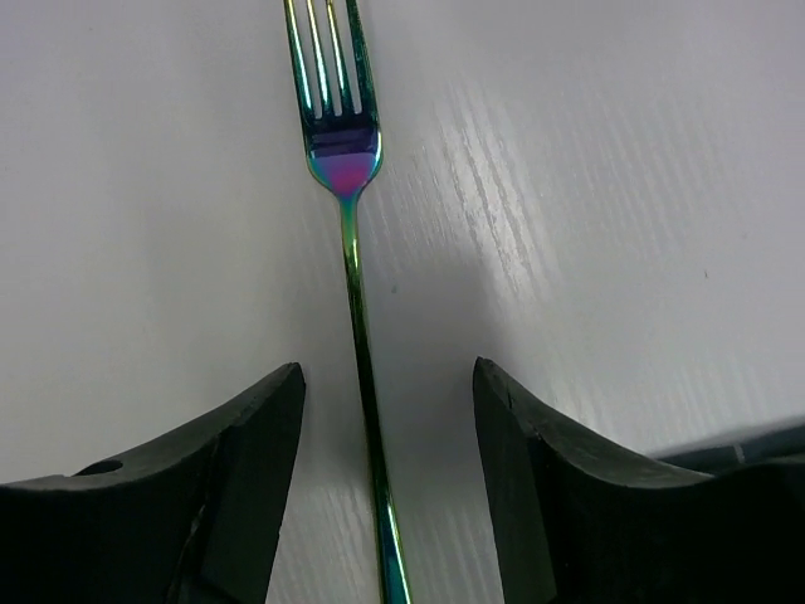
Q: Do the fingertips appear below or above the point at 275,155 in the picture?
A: Below.
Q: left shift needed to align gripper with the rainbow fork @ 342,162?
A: Yep.
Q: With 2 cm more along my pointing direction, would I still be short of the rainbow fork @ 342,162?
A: Yep.
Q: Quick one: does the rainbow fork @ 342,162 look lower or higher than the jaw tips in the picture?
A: Higher.
